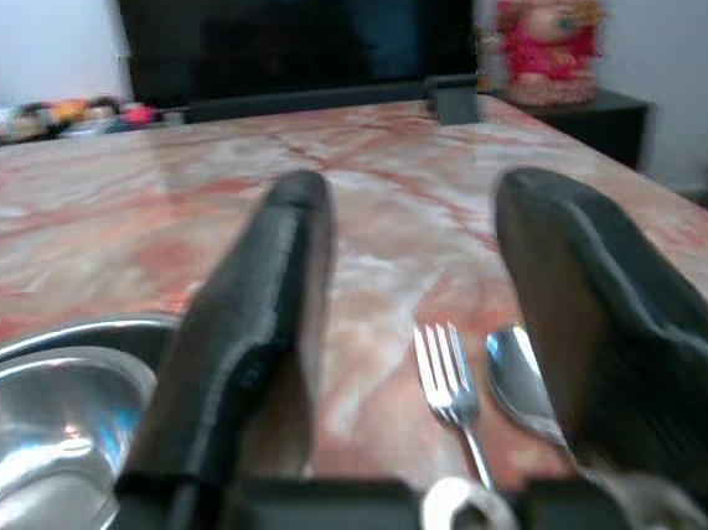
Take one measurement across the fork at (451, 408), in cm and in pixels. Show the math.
Physical span ≈ 2.1 cm
Opposite edges: (434, 413), (478, 401)
Span in pixels = sqrt((478 - 434)^2 + (413 - 401)^2) = 46 px
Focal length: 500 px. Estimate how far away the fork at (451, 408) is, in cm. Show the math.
Distance = focal length * physical span / span in pixels = 500 * 2.1 / 46 = 22.8 cm
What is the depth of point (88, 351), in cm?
20.5
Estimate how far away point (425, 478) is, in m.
0.191
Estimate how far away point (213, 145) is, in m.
0.721
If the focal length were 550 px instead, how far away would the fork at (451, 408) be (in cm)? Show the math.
Distance = focal length * physical span / span in pixels = 550 * 2.1 / 46 = 25.1 cm
